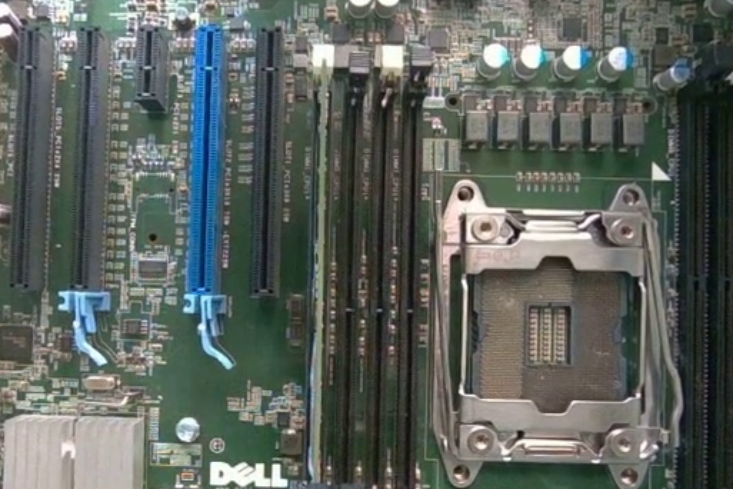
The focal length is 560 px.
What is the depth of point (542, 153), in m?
0.194
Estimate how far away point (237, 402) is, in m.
0.194
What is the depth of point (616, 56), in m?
0.186
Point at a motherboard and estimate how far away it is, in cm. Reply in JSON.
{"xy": [260, 220], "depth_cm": 19.1}
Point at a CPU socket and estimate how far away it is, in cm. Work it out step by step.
Pixel: (546, 336)
Edges: (547, 461), (553, 210)
Size in the image = √((553 − 547)² + (461 − 210)²) = 251 px
Real size ≈ 8.4 cm
Distance = focal length × real size / size in the image = 560 × 8.4 / 251 = 18.7 cm
